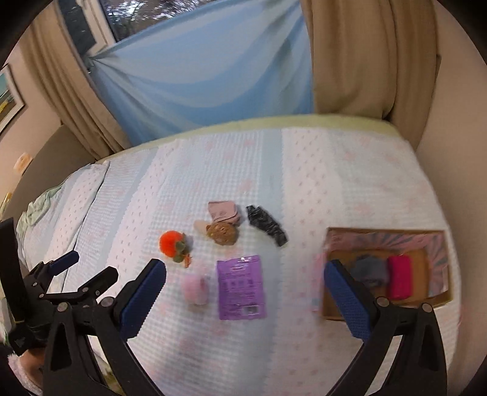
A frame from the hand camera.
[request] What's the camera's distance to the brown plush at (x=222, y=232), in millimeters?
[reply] Approx. 451 millimeters.
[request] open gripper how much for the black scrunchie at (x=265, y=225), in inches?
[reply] Approx. 1.8 inches.
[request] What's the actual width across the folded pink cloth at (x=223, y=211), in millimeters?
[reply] Approx. 79 millimeters.
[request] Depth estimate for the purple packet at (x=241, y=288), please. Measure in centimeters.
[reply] Approx. 40.5 centimeters.
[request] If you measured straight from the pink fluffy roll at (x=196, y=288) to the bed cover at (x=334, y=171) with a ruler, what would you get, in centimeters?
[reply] Approx. 49.6 centimeters.
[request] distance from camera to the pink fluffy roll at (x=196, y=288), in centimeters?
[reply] Approx. 38.2 centimeters.
